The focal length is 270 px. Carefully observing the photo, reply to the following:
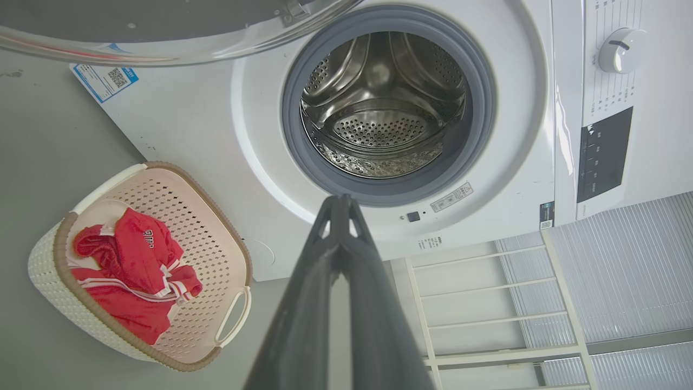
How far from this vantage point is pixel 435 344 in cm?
187.1

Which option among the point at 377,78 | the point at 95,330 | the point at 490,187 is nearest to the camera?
the point at 95,330

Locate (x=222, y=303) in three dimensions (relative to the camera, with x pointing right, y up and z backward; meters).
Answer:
(-0.230, -0.221, -0.502)

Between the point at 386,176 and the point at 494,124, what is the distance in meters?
0.218

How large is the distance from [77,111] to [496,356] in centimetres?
224.4

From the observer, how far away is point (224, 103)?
435mm

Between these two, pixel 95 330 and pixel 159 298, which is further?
pixel 159 298

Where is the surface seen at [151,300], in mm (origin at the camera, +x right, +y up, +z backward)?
(-292, -172, -398)

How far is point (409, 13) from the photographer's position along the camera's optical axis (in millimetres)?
356

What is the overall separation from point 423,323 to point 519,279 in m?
0.738

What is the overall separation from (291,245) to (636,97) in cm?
67.4

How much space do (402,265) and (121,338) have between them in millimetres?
1996

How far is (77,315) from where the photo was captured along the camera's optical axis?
1.066 feet

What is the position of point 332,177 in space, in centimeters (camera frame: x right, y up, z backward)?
(-2.2, 1.9, -52.9)

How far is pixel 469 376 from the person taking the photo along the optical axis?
1.721 metres

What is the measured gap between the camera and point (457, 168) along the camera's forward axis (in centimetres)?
47.4

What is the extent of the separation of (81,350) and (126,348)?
0.335ft

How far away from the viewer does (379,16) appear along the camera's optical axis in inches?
14.23

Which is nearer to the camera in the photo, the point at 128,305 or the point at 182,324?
the point at 128,305

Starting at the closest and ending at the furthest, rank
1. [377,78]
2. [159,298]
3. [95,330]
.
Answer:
1. [95,330]
2. [159,298]
3. [377,78]

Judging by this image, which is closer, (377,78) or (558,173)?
(558,173)

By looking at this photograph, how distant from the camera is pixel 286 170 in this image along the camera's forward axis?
20.30 inches

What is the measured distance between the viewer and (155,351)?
345 mm
